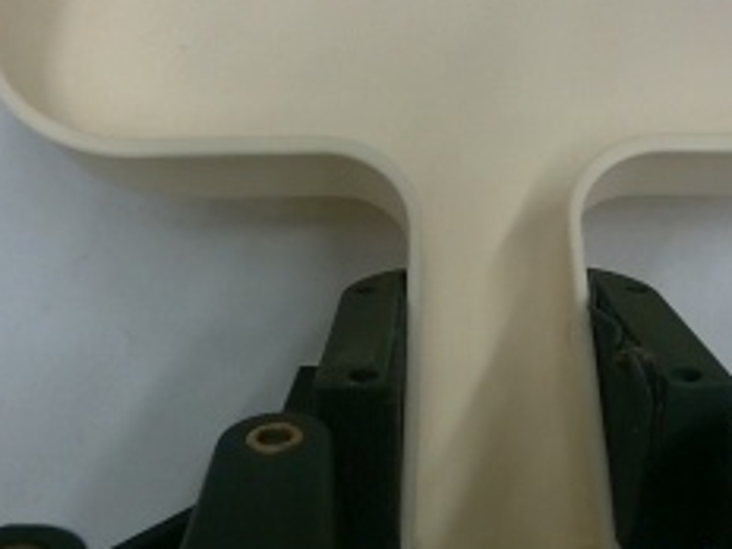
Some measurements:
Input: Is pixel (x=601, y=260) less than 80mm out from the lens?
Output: No.
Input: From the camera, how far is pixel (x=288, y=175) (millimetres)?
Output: I'd say 101mm.
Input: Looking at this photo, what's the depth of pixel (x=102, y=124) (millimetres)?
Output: 123mm, roughly.
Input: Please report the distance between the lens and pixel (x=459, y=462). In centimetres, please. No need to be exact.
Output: The camera is 9cm from pixel (x=459, y=462).
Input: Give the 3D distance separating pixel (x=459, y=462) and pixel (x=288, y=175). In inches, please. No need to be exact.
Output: roughly 2in
